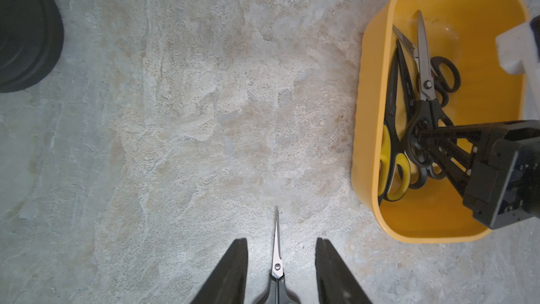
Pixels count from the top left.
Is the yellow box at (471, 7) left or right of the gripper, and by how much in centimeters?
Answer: right by 20.1
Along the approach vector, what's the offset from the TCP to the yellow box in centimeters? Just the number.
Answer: 18.7
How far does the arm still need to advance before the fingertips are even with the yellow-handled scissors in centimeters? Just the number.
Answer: 13.5
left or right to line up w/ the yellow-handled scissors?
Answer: right
